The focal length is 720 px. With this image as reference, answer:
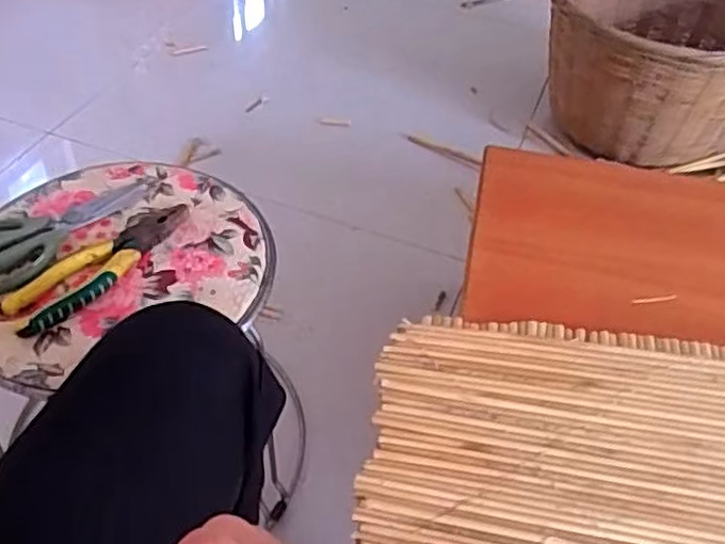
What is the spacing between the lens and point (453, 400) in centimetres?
63.4

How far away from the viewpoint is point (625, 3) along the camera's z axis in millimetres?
1457

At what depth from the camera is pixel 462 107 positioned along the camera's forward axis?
1.477 meters

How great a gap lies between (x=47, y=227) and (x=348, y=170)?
2.393 feet

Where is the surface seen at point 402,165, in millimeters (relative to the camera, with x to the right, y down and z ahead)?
(73, -198, 1333)

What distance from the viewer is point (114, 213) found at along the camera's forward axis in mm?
692

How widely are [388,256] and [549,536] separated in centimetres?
63.7

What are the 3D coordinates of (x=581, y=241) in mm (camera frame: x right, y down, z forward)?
(241, -34, 807)

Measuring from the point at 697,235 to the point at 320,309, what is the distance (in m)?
0.503

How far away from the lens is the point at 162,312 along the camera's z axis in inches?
18.95

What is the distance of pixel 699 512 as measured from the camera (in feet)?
1.851

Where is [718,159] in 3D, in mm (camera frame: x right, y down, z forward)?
(634, -203, 1315)

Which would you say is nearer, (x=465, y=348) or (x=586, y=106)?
(x=465, y=348)

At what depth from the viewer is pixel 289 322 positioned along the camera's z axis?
1.028 metres

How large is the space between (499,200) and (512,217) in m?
0.030

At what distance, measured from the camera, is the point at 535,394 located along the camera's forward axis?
63.8 cm

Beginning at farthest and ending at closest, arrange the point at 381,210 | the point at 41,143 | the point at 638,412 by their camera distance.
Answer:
1. the point at 41,143
2. the point at 381,210
3. the point at 638,412

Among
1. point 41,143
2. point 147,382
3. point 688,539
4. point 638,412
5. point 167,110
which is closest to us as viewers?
point 147,382

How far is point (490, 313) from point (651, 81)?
24.48 inches

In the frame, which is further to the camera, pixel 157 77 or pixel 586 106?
pixel 157 77

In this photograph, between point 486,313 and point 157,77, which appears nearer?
point 486,313

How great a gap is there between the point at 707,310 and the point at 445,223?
518mm

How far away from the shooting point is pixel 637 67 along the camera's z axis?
1.140m
